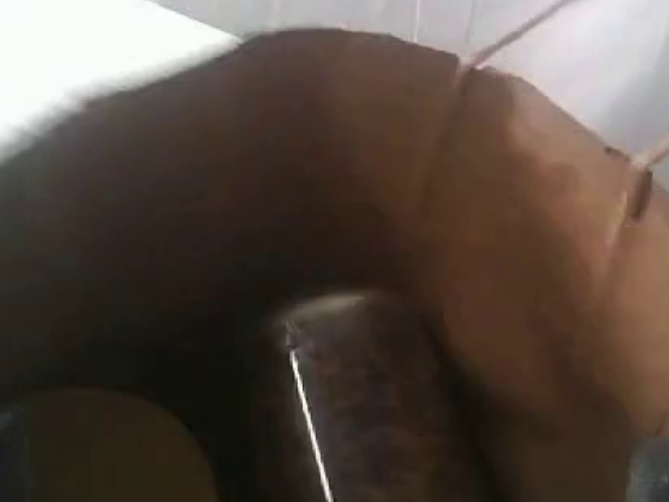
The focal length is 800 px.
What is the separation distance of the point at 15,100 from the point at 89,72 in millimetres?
62

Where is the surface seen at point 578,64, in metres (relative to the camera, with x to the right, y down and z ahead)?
(0.186, -0.142, 0.621)

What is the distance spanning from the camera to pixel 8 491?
110mm

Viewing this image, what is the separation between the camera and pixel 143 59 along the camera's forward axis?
665mm

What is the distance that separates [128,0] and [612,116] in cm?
43.3

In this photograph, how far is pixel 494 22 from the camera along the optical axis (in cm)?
63.6

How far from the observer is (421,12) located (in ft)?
2.18

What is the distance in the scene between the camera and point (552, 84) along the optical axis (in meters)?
0.64

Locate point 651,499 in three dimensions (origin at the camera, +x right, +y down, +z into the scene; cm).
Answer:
(4.3, 3.4, 11.0)

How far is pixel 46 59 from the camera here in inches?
26.10

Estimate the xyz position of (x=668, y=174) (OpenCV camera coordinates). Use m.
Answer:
(0.262, -0.060, 0.639)

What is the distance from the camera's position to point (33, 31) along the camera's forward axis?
69.4cm

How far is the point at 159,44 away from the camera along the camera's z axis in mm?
682

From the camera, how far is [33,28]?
2.293ft
